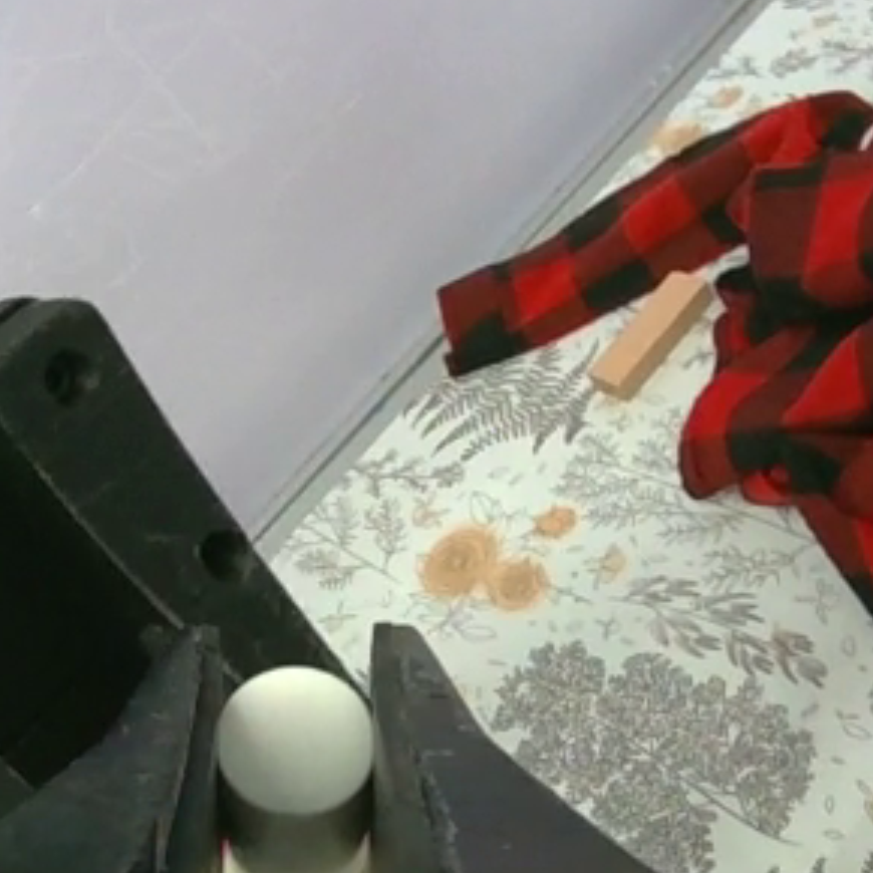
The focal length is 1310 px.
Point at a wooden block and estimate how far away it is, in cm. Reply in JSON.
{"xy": [678, 302], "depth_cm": 68.6}
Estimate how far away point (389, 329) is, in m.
0.87
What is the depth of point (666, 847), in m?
0.53
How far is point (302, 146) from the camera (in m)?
0.79
